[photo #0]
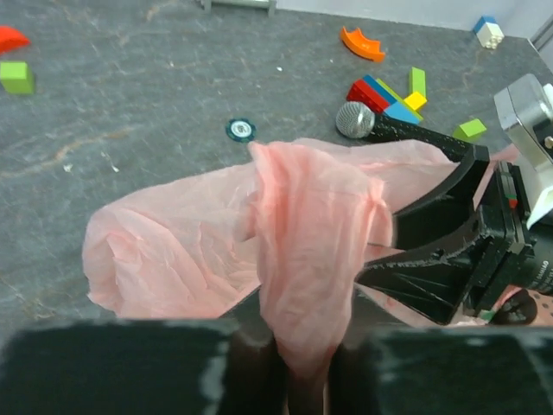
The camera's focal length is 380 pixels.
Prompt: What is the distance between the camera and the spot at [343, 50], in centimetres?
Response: 63.7

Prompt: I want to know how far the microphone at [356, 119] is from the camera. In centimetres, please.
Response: 50.3

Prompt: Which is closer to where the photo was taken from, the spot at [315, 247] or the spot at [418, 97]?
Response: spot at [315, 247]

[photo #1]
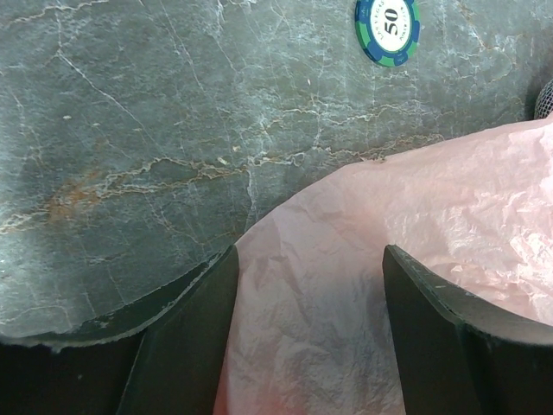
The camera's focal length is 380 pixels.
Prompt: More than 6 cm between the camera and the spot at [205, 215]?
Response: Yes

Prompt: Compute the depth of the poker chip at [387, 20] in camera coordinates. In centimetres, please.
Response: 17.1

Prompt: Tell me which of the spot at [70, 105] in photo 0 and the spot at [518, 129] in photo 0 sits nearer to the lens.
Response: spot at [518, 129] in photo 0

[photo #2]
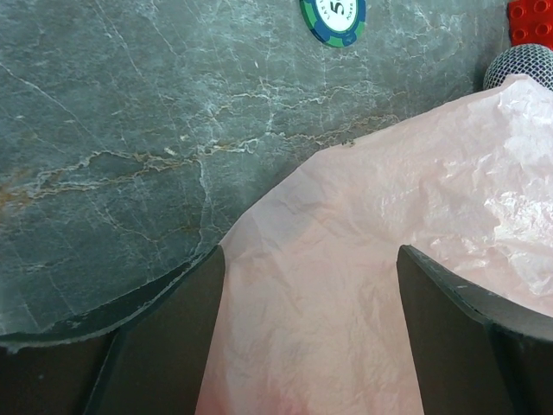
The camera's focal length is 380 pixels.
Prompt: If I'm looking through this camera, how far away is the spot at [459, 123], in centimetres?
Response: 15.8

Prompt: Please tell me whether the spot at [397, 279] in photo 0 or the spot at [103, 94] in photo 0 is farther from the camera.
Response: spot at [103, 94] in photo 0

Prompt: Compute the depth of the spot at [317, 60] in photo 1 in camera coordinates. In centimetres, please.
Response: 16.0

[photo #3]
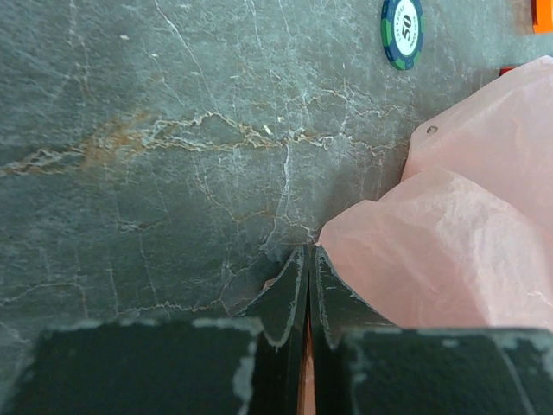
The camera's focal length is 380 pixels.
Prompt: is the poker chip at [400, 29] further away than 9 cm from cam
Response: Yes

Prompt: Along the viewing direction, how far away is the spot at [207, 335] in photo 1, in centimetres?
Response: 10.7

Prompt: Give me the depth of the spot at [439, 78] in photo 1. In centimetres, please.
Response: 19.7

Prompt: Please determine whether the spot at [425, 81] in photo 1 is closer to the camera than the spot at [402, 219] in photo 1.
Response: No

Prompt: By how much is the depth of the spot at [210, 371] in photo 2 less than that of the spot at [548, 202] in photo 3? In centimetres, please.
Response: 2.9

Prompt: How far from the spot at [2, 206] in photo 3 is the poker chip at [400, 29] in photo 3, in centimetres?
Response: 17.4

